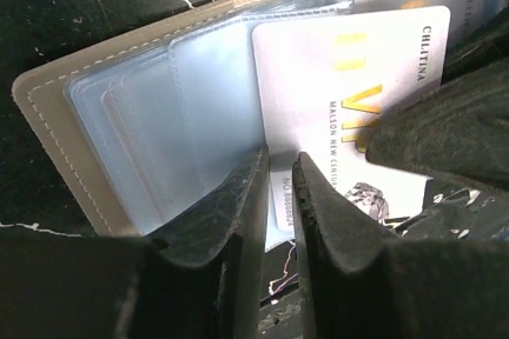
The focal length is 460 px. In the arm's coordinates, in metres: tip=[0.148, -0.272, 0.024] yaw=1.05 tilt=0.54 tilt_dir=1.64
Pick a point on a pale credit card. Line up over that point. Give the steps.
Pale credit card: pixel (332, 73)
Spot straight below the gripper: (277, 158)
Offset right in the image ≈ 0.016 m
Offset up in the image ≈ 0.031 m
Image right, in the arm's axes = (cos(yaw), sin(yaw)) = (cos(1.05), sin(1.05)) = (0.498, 0.867)
Image up, in the arm's axes = (-sin(yaw), cos(yaw)) = (-0.867, 0.498)
Move = offset right · image right + offset up · image up = 0.016 · (0.498, 0.867) + 0.031 · (-0.867, 0.498) = (-0.019, 0.029) m
New position = tip + move = (0.148, -0.272) + (-0.019, 0.029) = (0.129, -0.243) m
Length of the move = √((-0.019)² + 0.029²) = 0.035 m
Already lined up (within 0.02 m)? 0.035 ≥ 0.02, so no
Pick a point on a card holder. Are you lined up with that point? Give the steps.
Card holder: pixel (144, 118)
Spot straight below the gripper: (277, 158)
Offset right in the image ≈ -0.037 m
Offset up in the image ≈ 0.024 m
Image right, in the arm's axes = (cos(yaw), sin(yaw)) = (cos(1.05), sin(1.05)) = (0.498, 0.867)
Image up, in the arm's axes = (-sin(yaw), cos(yaw)) = (-0.867, 0.498)
Move = offset right · image right + offset up · image up = -0.037 · (0.498, 0.867) + 0.024 · (-0.867, 0.498) = (-0.039, -0.020) m
New position = tip + move = (0.148, -0.272) + (-0.039, -0.020) = (0.109, -0.292) m
Length of the move = √((-0.039)² + (-0.020)²) = 0.044 m
Lined up (within 0.02 m)? 0.044 ≥ 0.02, so no
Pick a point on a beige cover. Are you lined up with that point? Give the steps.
Beige cover: pixel (39, 88)
Spot straight below the gripper: (277, 158)
Offset right in the image ≈ -0.060 m
Offset up in the image ≈ 0.037 m
Image right, in the arm's axes = (cos(yaw), sin(yaw)) = (cos(1.05), sin(1.05)) = (0.498, 0.867)
Image up, in the arm's axes = (-sin(yaw), cos(yaw)) = (-0.867, 0.498)
Move = offset right · image right + offset up · image up = -0.060 · (0.498, 0.867) + 0.037 · (-0.867, 0.498) = (-0.062, -0.034) m
New position = tip + move = (0.148, -0.272) + (-0.062, -0.034) = (0.086, -0.306) m
Length of the move = √((-0.062)² + (-0.034)²) = 0.071 m
Lined up (within 0.02 m)? 0.071 ≥ 0.02, so no
